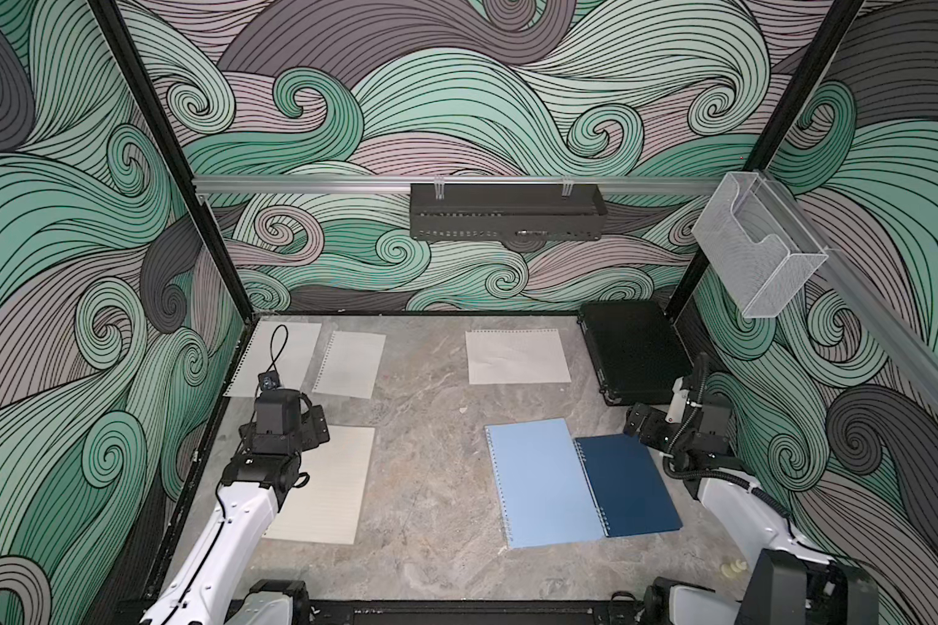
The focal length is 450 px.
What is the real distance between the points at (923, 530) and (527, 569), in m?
0.574
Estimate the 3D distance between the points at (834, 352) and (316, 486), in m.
0.982
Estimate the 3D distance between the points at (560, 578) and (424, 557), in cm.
24.9
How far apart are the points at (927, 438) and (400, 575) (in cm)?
82.8
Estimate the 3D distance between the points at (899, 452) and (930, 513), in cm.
8.7
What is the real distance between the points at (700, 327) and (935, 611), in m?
0.681
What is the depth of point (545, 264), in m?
1.165
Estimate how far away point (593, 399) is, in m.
1.058
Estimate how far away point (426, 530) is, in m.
0.860
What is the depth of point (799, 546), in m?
0.454
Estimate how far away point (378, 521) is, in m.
0.871
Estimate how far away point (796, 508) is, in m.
0.849
